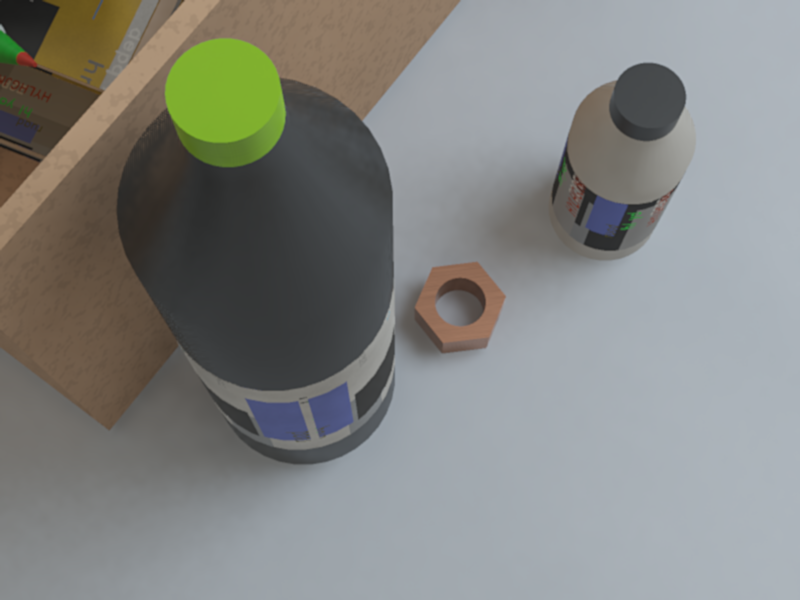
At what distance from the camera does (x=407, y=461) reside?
623mm

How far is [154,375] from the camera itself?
2.076 ft

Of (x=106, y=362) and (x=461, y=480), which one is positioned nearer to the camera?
(x=106, y=362)

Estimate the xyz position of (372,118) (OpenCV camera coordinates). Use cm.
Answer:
(-1.4, -9.4, 67.6)

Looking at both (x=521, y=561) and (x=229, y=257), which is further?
(x=521, y=561)

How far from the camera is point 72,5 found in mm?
571

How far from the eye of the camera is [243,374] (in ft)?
1.490

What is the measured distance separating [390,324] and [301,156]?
0.493 feet

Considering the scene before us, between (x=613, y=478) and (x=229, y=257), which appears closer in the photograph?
(x=229, y=257)

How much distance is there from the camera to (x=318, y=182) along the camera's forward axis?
37.5cm

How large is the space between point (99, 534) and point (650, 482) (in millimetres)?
262

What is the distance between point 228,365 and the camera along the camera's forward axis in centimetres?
44.6

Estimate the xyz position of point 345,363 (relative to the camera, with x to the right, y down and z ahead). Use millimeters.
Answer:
(-20, 23, 471)

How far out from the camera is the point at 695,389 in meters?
0.634

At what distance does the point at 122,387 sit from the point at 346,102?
17.3 cm

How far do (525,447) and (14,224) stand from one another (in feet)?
0.956

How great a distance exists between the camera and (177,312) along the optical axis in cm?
40.2
